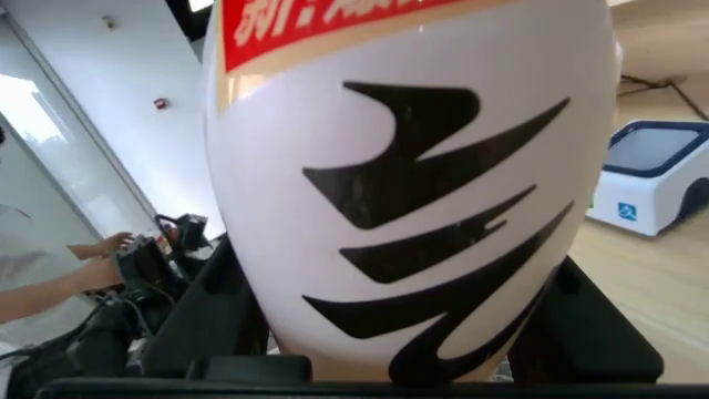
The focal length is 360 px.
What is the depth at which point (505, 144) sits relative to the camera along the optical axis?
5.1 cm

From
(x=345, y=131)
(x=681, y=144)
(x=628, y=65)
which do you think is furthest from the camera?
(x=628, y=65)

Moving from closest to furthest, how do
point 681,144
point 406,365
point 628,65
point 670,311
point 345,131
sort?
1. point 345,131
2. point 406,365
3. point 670,311
4. point 681,144
5. point 628,65

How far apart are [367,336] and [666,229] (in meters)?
0.420

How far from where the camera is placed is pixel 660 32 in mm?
625

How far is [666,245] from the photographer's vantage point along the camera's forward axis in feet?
1.118

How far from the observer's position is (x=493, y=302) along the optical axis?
6.4 centimetres

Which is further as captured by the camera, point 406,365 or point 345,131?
point 406,365

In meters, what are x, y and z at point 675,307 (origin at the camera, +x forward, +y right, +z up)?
(0.288, 0.256, -0.085)

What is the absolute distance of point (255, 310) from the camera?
0.082 metres

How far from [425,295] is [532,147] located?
2.8 cm

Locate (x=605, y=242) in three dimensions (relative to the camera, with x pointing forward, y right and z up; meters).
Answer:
(0.378, 0.263, -0.043)

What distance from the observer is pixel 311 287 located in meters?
0.063

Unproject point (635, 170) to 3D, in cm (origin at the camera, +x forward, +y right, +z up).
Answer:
(35.3, 27.5, 3.0)

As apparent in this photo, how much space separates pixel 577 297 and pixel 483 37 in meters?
0.060

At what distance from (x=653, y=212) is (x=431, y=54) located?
0.394 meters

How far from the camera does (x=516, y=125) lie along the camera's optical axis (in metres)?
0.050

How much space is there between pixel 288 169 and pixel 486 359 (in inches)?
2.20

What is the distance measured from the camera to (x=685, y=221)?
13.92 inches

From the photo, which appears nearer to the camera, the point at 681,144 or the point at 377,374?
the point at 377,374

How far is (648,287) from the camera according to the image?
314mm

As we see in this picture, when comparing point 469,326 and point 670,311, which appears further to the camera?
point 670,311

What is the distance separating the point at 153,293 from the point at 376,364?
58.4cm
